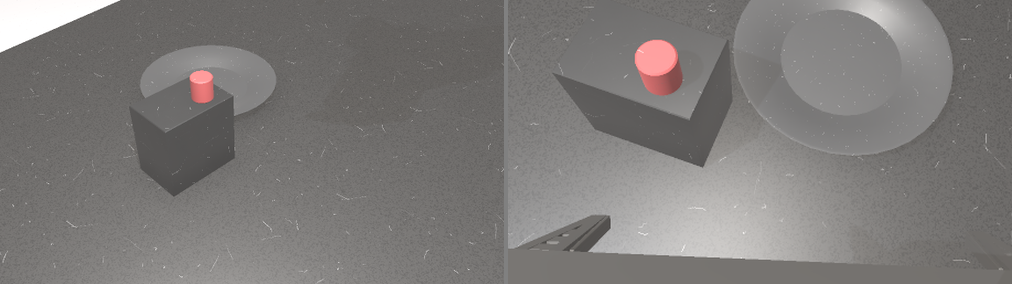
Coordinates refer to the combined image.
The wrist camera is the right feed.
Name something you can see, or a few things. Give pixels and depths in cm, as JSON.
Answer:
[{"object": "box", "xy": [626, 96], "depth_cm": 30.4}, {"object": "cylinder", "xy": [659, 66], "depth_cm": 28.1}, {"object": "plate", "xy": [842, 60], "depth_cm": 42.6}]

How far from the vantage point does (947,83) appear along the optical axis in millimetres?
403

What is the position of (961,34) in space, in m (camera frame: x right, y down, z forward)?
(0.199, -0.105, 0.445)

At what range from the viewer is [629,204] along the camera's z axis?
377mm

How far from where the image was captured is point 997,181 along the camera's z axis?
15.38 inches

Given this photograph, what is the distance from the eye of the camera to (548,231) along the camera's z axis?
36.8cm

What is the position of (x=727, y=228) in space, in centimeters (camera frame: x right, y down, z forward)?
(-2.5, 6.7, 37.2)

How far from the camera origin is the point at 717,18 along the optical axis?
1.455ft

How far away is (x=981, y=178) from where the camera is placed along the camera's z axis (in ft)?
1.284

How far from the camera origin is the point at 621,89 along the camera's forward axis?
0.306 meters

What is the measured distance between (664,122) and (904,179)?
0.668 feet

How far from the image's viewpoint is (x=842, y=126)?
0.395 metres

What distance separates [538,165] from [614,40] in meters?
0.135

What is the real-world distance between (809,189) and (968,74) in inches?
7.58
